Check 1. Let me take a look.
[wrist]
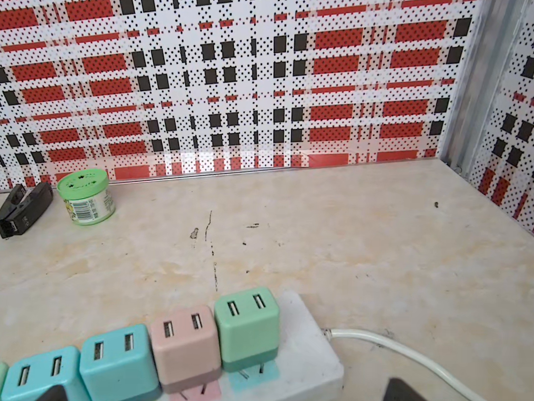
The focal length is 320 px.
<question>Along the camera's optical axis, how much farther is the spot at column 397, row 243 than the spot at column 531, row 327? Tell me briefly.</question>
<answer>3.6 inches behind.</answer>
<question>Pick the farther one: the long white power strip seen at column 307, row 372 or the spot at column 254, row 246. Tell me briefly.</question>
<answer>The spot at column 254, row 246, I'd say.</answer>
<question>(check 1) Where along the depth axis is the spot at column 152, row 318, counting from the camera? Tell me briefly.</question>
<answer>Roughly 11.3 inches.</answer>
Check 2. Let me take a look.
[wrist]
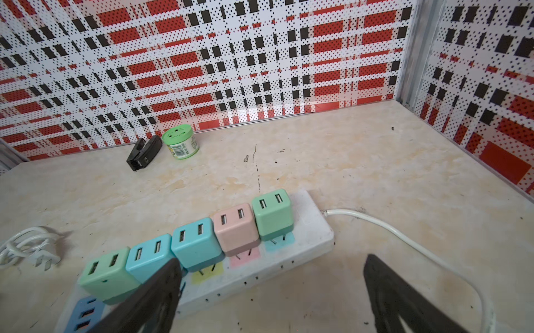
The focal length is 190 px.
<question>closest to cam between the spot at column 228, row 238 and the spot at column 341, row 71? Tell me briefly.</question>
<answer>That would be the spot at column 228, row 238.</answer>
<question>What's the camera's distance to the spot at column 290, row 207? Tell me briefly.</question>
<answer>Maybe 7.7 inches.</answer>
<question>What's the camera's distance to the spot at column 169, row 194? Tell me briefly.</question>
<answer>About 13.9 inches from the camera.</answer>
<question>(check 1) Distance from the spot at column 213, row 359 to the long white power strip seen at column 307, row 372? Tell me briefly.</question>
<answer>roughly 2.6 inches</answer>
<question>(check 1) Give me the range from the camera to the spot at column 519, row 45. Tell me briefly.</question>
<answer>Maybe 19.2 inches.</answer>
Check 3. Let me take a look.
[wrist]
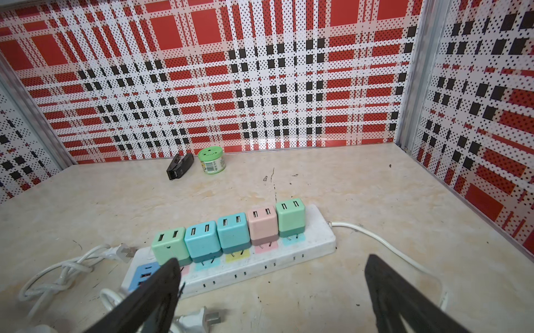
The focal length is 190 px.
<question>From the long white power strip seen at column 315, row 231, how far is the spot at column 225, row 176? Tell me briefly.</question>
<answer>About 11.6 inches apart.</answer>
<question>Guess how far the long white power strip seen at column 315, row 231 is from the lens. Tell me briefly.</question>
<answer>11.2 inches.</answer>
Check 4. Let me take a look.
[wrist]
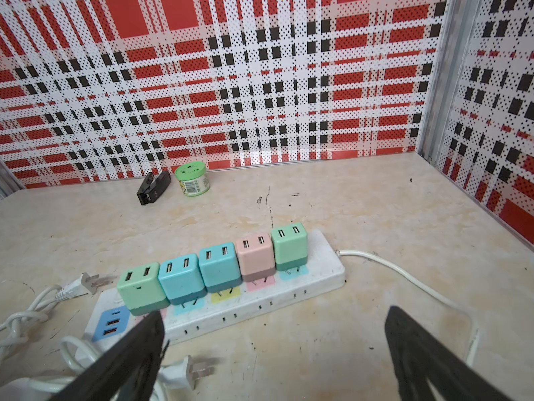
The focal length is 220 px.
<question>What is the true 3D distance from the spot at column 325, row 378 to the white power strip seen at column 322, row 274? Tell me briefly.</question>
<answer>Straight line: 3.6 inches.</answer>
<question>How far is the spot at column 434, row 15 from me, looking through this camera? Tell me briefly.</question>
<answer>Close to 17.4 inches.</answer>
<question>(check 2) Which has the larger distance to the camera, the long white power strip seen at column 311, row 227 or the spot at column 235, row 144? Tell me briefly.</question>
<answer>The spot at column 235, row 144, by depth.</answer>
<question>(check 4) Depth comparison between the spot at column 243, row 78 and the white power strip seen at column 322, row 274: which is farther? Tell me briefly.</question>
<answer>The spot at column 243, row 78 is more distant.</answer>
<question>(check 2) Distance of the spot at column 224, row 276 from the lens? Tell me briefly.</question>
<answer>Looks like 7.7 inches.</answer>
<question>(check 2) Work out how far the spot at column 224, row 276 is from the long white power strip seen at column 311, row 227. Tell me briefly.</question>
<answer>Estimated: 4.2 inches.</answer>
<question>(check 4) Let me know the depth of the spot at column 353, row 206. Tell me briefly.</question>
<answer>The spot at column 353, row 206 sits about 16.1 inches away.</answer>
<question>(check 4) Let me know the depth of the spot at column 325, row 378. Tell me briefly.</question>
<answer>8.3 inches from the camera.</answer>
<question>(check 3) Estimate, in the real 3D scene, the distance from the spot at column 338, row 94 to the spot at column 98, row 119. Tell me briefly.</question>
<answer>Roughly 32.0 inches.</answer>
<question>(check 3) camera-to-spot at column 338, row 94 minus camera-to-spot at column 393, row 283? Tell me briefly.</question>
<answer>Close to 19.5 inches.</answer>
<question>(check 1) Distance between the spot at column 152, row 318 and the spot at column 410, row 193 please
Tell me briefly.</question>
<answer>Around 14.5 inches.</answer>
